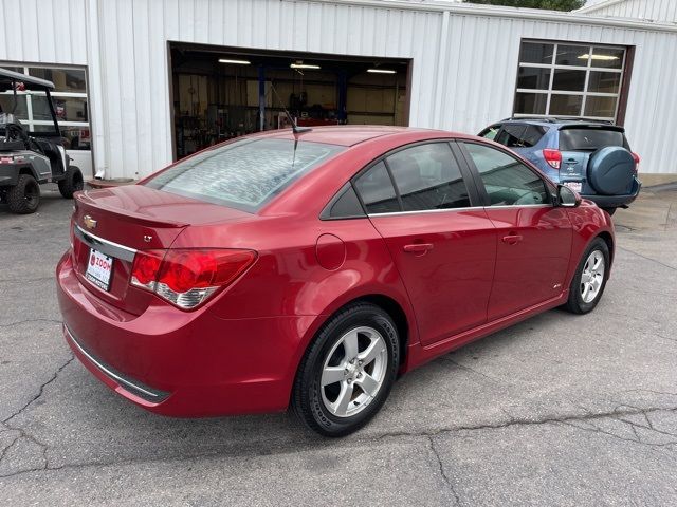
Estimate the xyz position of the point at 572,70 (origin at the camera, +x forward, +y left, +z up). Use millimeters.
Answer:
(13711, -5940, 4653)

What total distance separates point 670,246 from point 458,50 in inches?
266

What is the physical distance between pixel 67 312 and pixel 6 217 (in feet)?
22.3

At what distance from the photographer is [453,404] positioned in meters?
3.20

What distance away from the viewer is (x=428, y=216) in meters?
3.12

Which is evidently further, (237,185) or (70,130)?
(70,130)

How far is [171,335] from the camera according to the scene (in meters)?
2.25

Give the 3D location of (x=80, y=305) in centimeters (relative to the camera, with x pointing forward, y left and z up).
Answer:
(269, 128, -26)

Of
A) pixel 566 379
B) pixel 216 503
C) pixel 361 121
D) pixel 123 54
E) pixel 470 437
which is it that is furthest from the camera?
pixel 361 121

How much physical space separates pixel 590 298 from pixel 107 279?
13.2ft

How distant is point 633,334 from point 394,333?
2.56 m

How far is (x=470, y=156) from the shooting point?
3520mm

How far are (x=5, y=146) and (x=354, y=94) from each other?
1910 centimetres

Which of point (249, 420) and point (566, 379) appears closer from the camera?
point (249, 420)

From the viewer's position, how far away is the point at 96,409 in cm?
300

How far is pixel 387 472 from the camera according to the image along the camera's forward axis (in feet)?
8.34

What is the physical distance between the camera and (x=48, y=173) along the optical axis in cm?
908

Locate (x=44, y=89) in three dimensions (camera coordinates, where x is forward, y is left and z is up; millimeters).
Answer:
(9305, 5050, 2830)

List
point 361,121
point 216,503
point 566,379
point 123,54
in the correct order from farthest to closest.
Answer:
point 361,121 → point 123,54 → point 566,379 → point 216,503

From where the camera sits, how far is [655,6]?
16922mm

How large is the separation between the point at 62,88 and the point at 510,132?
9.23 metres

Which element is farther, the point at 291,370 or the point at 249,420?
the point at 249,420

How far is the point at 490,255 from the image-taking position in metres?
3.44
